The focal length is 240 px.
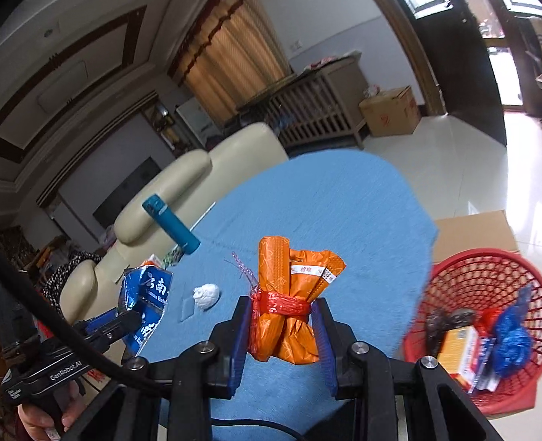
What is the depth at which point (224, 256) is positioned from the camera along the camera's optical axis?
1.861 feet

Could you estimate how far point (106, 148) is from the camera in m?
3.532

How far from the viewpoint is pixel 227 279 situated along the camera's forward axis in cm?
48.6

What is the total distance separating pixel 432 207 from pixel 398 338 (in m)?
1.136

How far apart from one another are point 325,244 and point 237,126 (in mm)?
3761

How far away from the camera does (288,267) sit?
11.9 cm

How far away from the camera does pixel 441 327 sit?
246mm

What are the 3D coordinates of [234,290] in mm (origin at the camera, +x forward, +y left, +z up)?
(441, 72, -136)

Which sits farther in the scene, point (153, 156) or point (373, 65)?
point (153, 156)

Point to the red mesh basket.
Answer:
[505, 272]

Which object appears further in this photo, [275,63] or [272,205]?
[275,63]

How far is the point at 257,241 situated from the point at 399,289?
35.0cm

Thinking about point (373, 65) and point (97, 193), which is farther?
point (97, 193)

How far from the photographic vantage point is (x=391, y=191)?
38.9 cm

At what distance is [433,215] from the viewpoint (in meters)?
1.005

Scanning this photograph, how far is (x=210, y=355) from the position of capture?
69 millimetres

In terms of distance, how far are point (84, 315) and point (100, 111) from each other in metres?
4.226

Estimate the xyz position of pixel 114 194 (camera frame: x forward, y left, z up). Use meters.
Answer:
(3.649, 2.893, 0.549)
